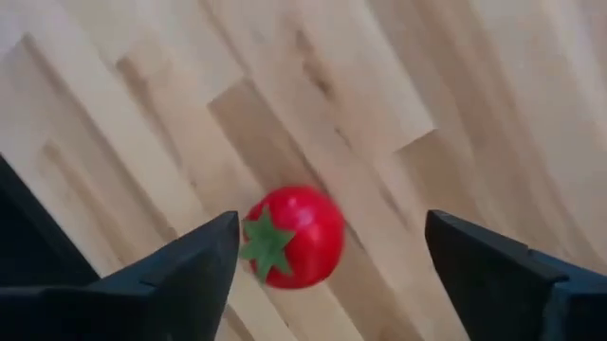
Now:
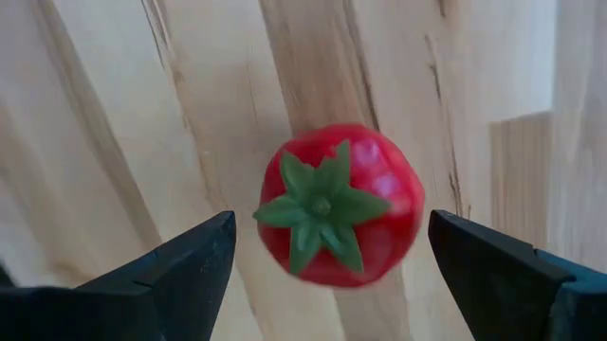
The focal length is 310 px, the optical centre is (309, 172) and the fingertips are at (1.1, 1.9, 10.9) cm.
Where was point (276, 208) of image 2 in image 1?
[245, 249]
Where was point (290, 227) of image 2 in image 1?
[255, 258]
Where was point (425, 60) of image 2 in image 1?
[331, 128]
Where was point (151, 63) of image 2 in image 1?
[177, 180]
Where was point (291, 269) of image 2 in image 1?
[262, 281]
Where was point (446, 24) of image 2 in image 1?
[334, 103]
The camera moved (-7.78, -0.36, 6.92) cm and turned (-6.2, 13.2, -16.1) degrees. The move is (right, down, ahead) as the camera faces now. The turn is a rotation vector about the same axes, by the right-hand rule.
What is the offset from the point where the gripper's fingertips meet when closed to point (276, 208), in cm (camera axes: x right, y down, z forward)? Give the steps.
Same point in image 1: (245, 249)
Lens distortion: small
Without the rotation = (245, 249) rotated by (6.2, -13.2, 16.1) degrees = (152, 187)
Shift in x = 152 − 276 = -124 px
Pixels from centre = 152 − 309 = -157 px
Depth = (focal length × move right − pixels from centre × move ahead) ÷ shift = (310 × (-7.78) − (-157) × 6.92) ÷ (-124) = (-2411.8 − (-1086.44)) ÷ (-124) = -1325.36 ÷ (-124) = 10.7 cm
Right of the camera = (x − centre x) × depth ÷ focal length = (276 − 309) × 10.7 ÷ 310 = -1.1 cm
Down from the camera = (y − centre y) × depth ÷ focal length = (208 − 172) × 10.7 ÷ 310 = 1.2 cm
Offset = (right, down, depth) − fingertips = (-1.1, 1.2, 10.7) − (1.1, 1.9, 10.9) = (-2.2, -0.7, -0.2) cm
Is that point where the fingertips would close? maybe
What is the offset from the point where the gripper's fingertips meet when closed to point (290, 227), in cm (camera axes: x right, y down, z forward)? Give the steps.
Same point in image 1: (255, 258)
Lens distortion: small
Without the rotation = (255, 258) rotated by (6.2, -13.2, 16.1) degrees = (161, 199)
Shift in x = 161 − 290 = -129 px
Pixels from centre = 161 − 309 = -148 px
Depth = (focal length × move right − pixels from centre × move ahead) ÷ shift = (310 × (-7.78) − (-148) × 6.92) ÷ (-129) = (-2411.8 − (-1024.16)) ÷ (-129) = -1387.64 ÷ (-129) = 10.8 cm
Right of the camera = (x − centre x) × depth ÷ focal length = (290 − 309) × 10.8 ÷ 310 = -0.7 cm
Down from the camera = (y − centre y) × depth ÷ focal length = (227 − 172) × 10.8 ÷ 310 = 1.9 cm
Offset = (right, down, depth) − fingertips = (-0.7, 1.9, 10.8) − (1.1, 1.9, 10.9) = (-1.8, 0.0, -0.1) cm
Is that point where the fingertips would close? yes
